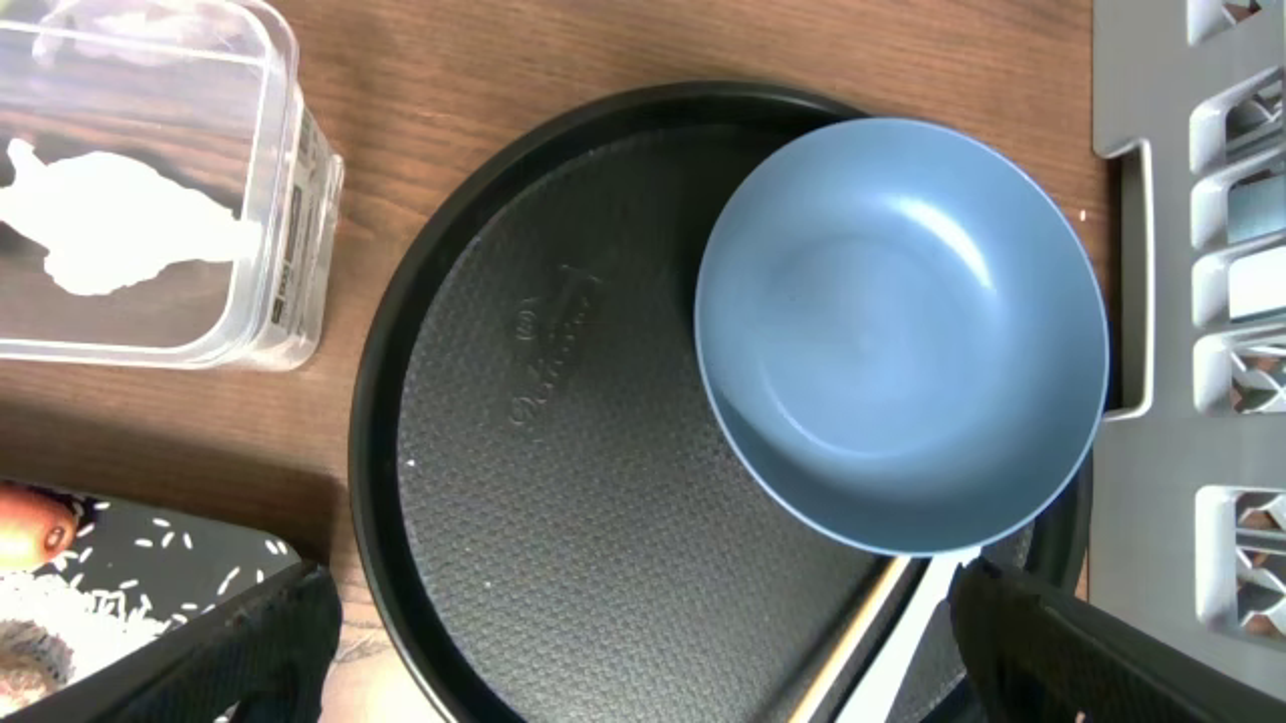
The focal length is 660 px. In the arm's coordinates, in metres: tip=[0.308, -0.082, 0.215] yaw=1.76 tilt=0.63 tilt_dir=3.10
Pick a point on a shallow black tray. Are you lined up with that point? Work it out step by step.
Shallow black tray: at (471, 468)
Going straight down, the gripper lands at: (567, 501)
Gap right in the picture ~ -0.045 m
Gap up in the picture ~ 0.015 m
Picture right, in the arm's axes = (cos(yaw), sin(yaw)) = (cos(1.76), sin(1.76)) = (-0.188, 0.982)
Picture up, in the arm's axes = (-sin(yaw), cos(yaw)) = (-0.982, -0.188)
Move = gap right * picture right + gap up * picture up = -0.045 * (-0.188, 0.982) + 0.015 * (-0.982, -0.188) = (-0.006, -0.047) m
Target = tip + move = (0.308, -0.082) + (-0.006, -0.047) = (0.302, -0.129) m
Length of the move = sqrt((-0.006)**2 + (-0.047)**2) = 0.047 m
Lined up (within 0.02 m)? 0.047 >= 0.02, so no
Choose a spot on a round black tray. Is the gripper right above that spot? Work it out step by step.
Round black tray: at (774, 111)
Going straight down, the gripper lands at: (567, 501)
Gap right in the picture ~ 0.100 m
Gap up in the picture ~ 0.200 m
Picture right, in the arm's axes = (cos(yaw), sin(yaw)) = (cos(1.76), sin(1.76)) = (-0.188, 0.982)
Picture up, in the arm's axes = (-sin(yaw), cos(yaw)) = (-0.982, -0.188)
Move = gap right * picture right + gap up * picture up = 0.100 * (-0.188, 0.982) + 0.200 * (-0.982, -0.188) = (-0.215, 0.061) m
Target = tip + move = (0.308, -0.082) + (-0.215, 0.061) = (0.093, -0.021) m
Length of the move = sqrt((-0.215)**2 + 0.061**2) = 0.223 m
Lined up (within 0.02 m)? 0.223 >= 0.02, so no
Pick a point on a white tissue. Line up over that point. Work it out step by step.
White tissue: at (117, 221)
Going straight down, the gripper lands at: (567, 501)
Gap right in the picture ~ -0.195 m
Gap up in the picture ~ 0.117 m
Picture right, in the arm's axes = (cos(yaw), sin(yaw)) = (cos(1.76), sin(1.76)) = (-0.188, 0.982)
Picture up, in the arm's axes = (-sin(yaw), cos(yaw)) = (-0.982, -0.188)
Move = gap right * picture right + gap up * picture up = -0.195 * (-0.188, 0.982) + 0.117 * (-0.982, -0.188) = (-0.078, -0.213) m
Target = tip + move = (0.308, -0.082) + (-0.078, -0.213) = (0.230, -0.295) m
Length of the move = sqrt((-0.078)**2 + (-0.213)**2) = 0.227 m
Lined up already (within 0.02 m)? 0.227 >= 0.02, so no
